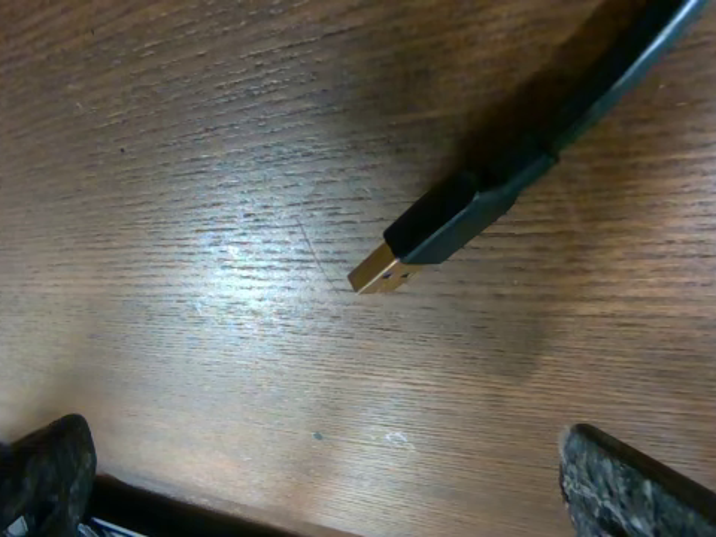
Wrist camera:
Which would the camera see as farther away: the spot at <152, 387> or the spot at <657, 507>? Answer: the spot at <152, 387>
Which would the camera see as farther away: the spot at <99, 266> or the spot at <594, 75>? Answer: the spot at <99, 266>
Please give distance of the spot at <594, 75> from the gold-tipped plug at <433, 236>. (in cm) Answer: 3.2 cm
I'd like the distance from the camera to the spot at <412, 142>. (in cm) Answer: 8.8 cm
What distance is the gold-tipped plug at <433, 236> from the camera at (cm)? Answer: 8.0 cm
